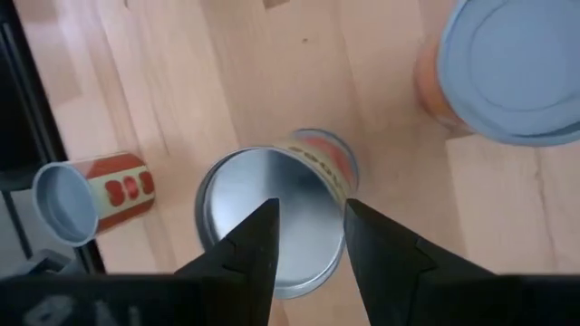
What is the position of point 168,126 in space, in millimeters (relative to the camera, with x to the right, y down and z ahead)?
(-103, -31, 243)

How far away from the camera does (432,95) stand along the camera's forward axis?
13.5 cm

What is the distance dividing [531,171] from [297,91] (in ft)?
0.504

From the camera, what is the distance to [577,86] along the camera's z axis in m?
0.093

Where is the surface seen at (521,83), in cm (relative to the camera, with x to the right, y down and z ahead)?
(7.8, -2.7, 9.8)

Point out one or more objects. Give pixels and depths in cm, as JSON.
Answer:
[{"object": "silver-topped can", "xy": [304, 226], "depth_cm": 11.9}]

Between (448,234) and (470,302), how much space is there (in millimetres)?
169

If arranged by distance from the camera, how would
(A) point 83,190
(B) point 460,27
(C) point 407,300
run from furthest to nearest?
1. (A) point 83,190
2. (B) point 460,27
3. (C) point 407,300

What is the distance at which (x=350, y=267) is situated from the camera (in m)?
0.218

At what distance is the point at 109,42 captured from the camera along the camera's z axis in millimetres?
245

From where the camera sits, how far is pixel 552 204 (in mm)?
173

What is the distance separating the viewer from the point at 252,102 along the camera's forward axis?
8.56 inches

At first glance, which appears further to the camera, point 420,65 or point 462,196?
point 462,196

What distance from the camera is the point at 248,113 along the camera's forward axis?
0.220 metres

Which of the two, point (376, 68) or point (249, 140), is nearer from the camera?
point (376, 68)

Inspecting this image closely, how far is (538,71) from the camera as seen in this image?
0.096 meters

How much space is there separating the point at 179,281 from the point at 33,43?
0.352 m

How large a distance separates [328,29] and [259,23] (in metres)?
0.049
